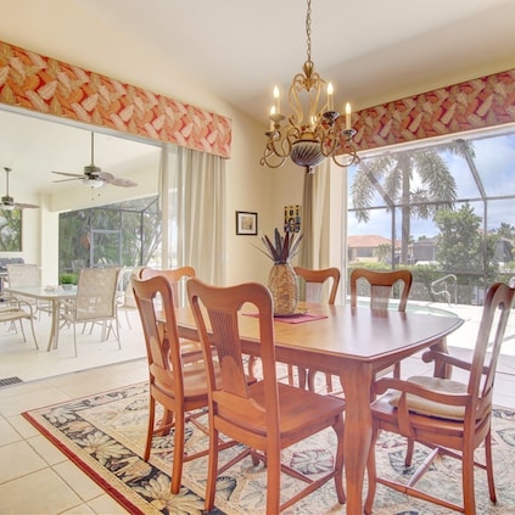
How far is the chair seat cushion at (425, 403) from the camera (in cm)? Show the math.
Edges: (389, 397), (464, 410)
Real size ≈ 31.8 cm
Size in pixels = √((464 - 389)² + (410 - 397)²) = 76 px
Focal length ≈ 390 px
Distance = focal length × real size / size in pixels = 390 × 31.8 / 76 = 163.2 cm
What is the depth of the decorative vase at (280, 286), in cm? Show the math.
Edges: (281, 263), (285, 315)
Real size ≈ 30.5 cm
Size in pixels = √((285 - 281)² + (315 - 263)²) = 52 px
Distance = focal length × real size / size in pixels = 390 × 30.5 / 52 = 228.8 cm
